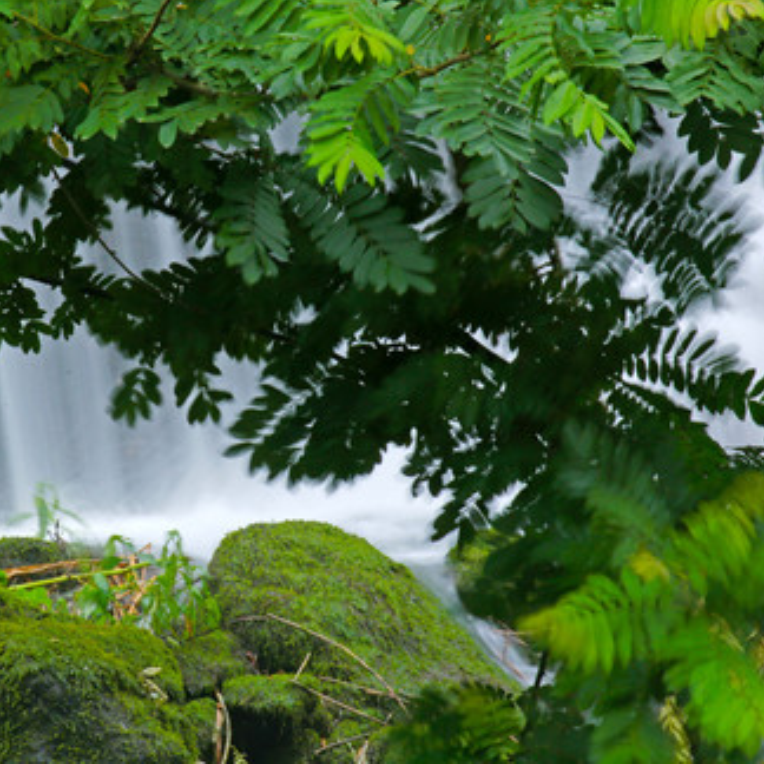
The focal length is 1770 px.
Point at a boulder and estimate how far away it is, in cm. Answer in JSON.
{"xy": [338, 609], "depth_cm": 443.0}
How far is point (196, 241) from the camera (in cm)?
217.4
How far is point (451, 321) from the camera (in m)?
2.05
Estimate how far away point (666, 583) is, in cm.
181.2
